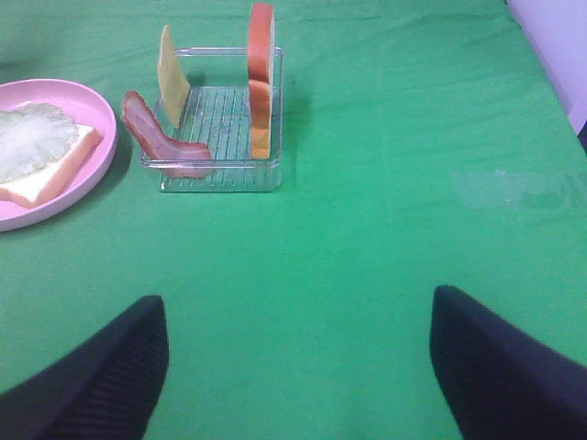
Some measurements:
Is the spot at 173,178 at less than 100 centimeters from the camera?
Yep.
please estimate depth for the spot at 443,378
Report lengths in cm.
11.3 centimeters.
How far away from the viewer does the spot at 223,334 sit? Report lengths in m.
0.369 meters.
